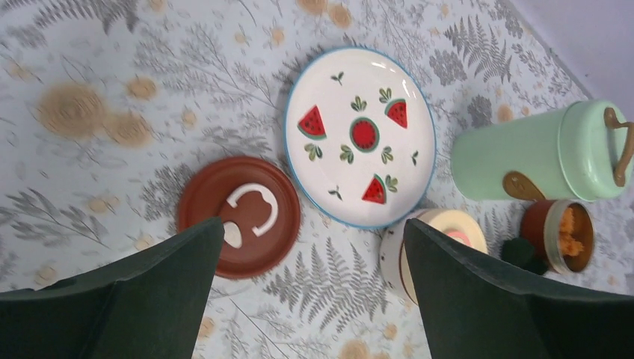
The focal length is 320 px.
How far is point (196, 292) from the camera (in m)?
0.12
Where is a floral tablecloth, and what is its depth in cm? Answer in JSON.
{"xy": [97, 112], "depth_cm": 26.5}
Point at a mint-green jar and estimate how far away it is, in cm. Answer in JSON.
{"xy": [516, 153], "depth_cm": 36.6}
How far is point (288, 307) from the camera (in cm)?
32.9
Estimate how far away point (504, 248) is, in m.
0.49
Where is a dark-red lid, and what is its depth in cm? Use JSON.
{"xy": [202, 203], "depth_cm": 28.2}
